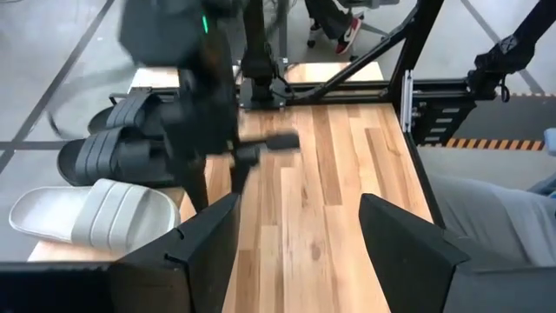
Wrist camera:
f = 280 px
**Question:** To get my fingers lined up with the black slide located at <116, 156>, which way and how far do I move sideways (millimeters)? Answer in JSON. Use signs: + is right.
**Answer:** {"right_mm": -276}

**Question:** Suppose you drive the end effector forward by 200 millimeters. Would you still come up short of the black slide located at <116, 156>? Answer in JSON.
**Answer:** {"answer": true}

